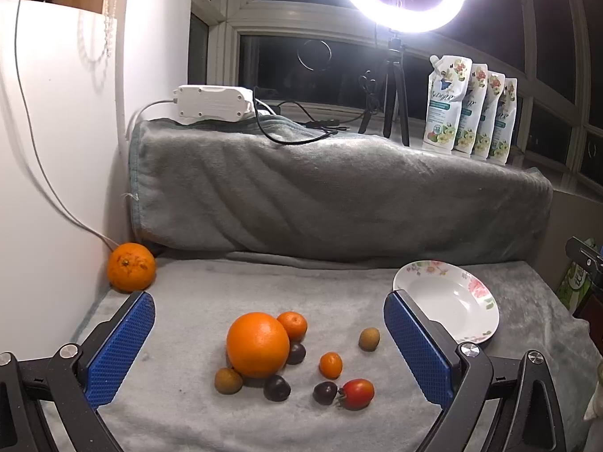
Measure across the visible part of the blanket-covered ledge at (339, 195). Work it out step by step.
Actual size ≈ 19.9 cm
Edge pixels: (335, 261), (344, 133)
Size in the image = √((344 - 335)² + (261 - 133)²) = 128 px
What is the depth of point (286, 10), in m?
0.866
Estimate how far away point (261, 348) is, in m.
0.231
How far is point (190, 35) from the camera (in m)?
0.739
